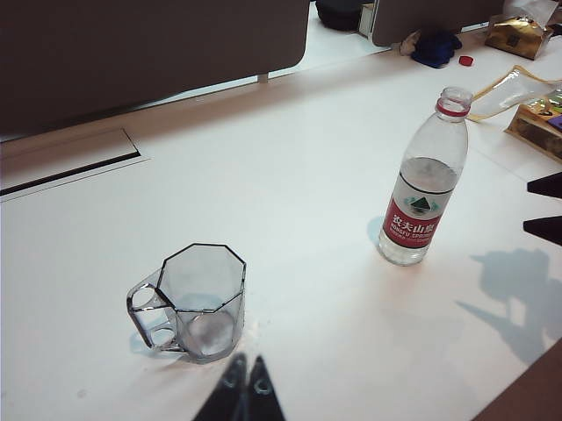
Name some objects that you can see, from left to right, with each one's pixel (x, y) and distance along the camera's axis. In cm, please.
1. dark desk divider panel: [63, 62], 61.1 cm
2. clear water bottle: [433, 162], 40.9 cm
3. dark blue glove: [435, 51], 98.9 cm
4. red bottle cap: [465, 60], 100.7 cm
5. gold snack bag: [523, 37], 104.3 cm

